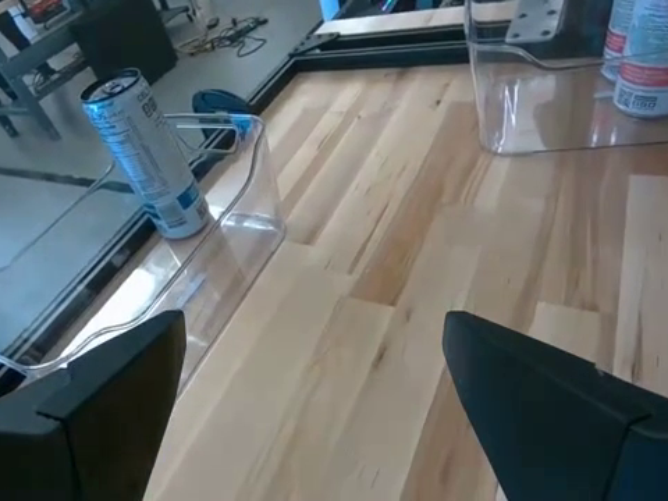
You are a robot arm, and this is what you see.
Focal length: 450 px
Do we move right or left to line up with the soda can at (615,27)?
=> right
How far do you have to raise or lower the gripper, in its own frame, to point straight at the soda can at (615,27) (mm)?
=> up by 107
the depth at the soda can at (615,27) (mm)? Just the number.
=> 379
